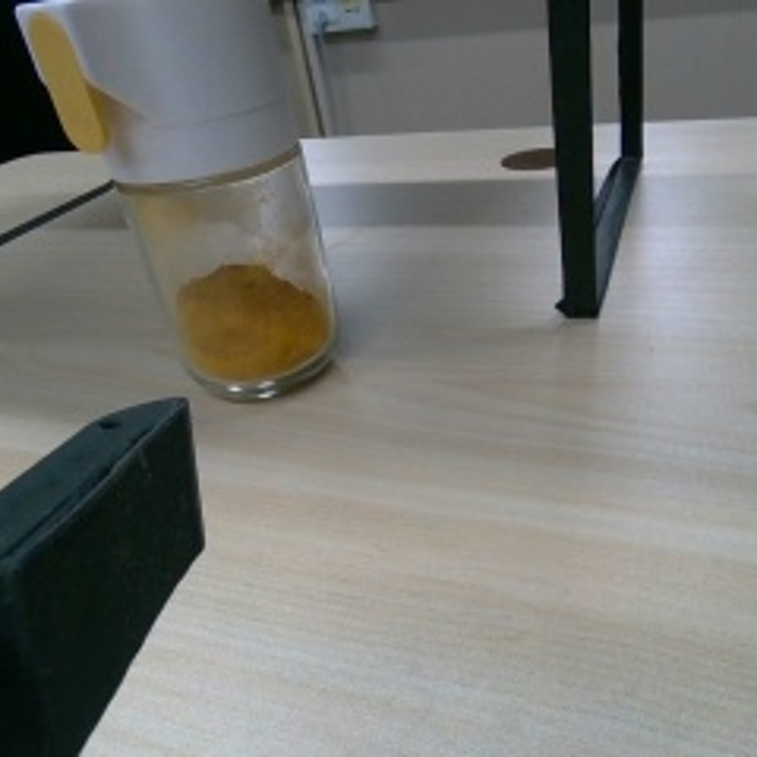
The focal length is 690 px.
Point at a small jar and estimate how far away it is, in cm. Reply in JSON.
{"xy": [203, 206], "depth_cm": 25.7}
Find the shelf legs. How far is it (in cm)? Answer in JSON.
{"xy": [585, 162], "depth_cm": 27.9}
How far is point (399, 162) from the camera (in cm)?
57.8
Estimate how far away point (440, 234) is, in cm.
42.7
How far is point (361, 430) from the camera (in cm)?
26.7
